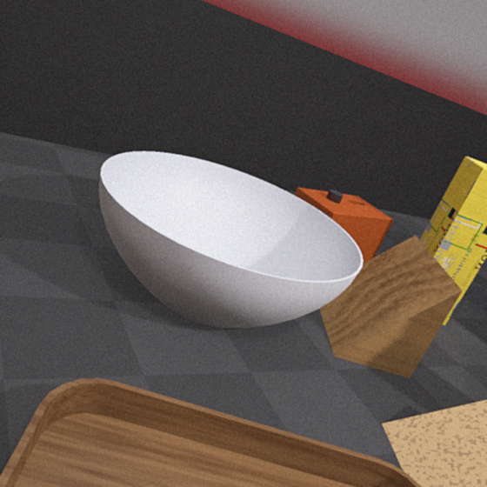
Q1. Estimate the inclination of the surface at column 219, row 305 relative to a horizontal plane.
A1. 57°

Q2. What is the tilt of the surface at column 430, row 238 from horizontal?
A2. 90°

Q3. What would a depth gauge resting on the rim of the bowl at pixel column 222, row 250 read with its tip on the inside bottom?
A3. 5.8 centimetres

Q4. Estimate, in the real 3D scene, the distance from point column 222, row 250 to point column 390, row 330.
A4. 12.9 centimetres

